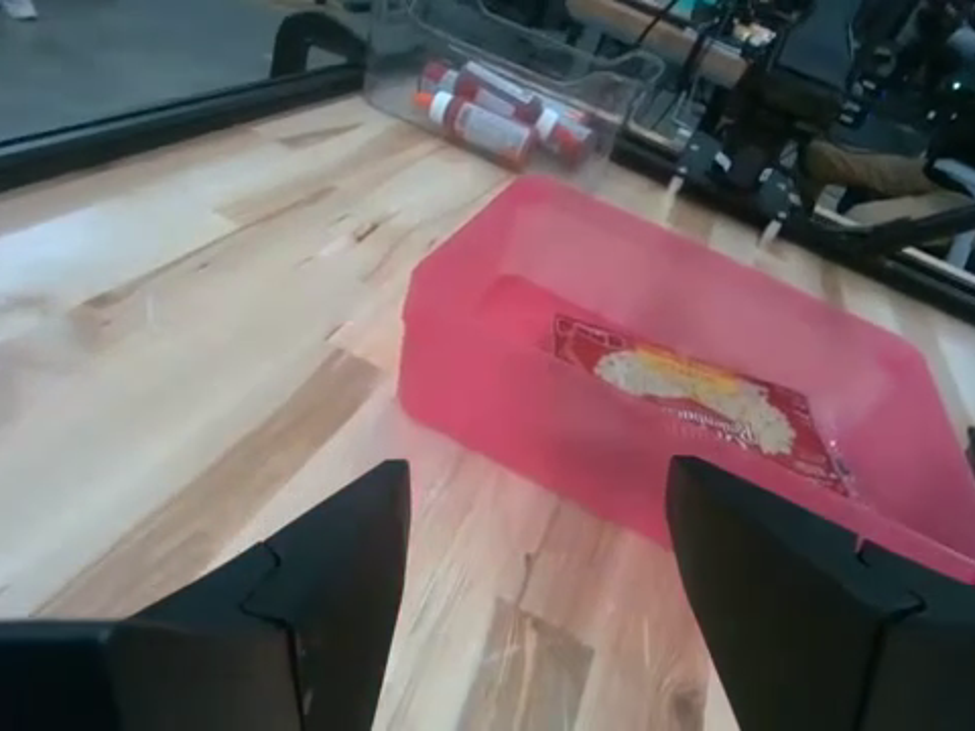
> Which way should I jog the tool to line it up with the red popcorn packet, left or right?
Right.
> How far forward, along the gripper's axis, is the red popcorn packet from the tips of the jaws?
~23.9 cm.
